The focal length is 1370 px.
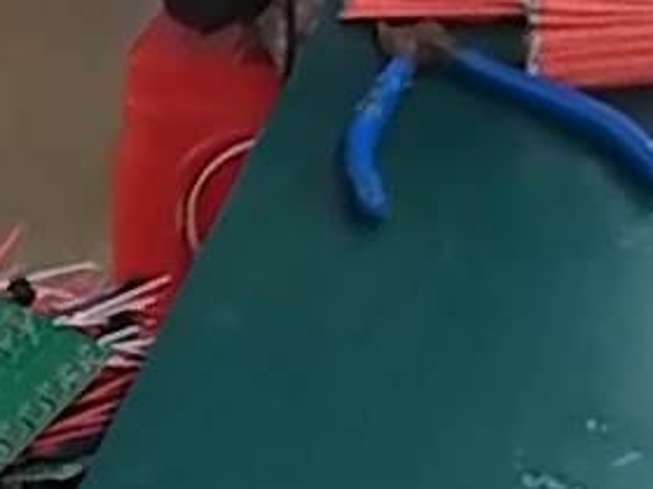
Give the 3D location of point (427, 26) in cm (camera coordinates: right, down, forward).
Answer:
(3.8, -8.2, 51.9)

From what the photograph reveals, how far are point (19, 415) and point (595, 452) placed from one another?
1.161 feet

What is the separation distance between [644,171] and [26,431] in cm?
30.4

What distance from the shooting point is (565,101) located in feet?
1.47

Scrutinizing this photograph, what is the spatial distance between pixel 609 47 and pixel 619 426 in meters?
0.20

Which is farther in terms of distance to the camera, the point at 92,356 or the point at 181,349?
the point at 92,356

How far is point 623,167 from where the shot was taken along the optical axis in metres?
0.42

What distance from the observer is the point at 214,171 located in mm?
743

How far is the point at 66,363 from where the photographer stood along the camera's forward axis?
618 mm

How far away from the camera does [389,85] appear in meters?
0.47

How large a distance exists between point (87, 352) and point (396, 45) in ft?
0.69

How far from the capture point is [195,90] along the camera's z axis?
1289 millimetres

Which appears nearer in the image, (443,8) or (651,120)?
(651,120)

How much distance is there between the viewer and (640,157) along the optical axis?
42.0 cm

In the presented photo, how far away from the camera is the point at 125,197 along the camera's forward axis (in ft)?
4.46

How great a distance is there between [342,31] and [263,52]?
0.80 meters

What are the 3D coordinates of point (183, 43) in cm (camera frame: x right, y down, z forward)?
(-13.8, -19.5, 135.1)

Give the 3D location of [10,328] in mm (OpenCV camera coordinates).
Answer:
(-145, 39, 641)

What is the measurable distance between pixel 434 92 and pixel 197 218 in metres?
0.30

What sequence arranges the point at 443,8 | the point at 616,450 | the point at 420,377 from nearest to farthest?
1. the point at 616,450
2. the point at 420,377
3. the point at 443,8

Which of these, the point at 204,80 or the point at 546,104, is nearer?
the point at 546,104

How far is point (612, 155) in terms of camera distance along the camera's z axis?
1.408 feet

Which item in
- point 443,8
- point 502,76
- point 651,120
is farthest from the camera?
point 443,8
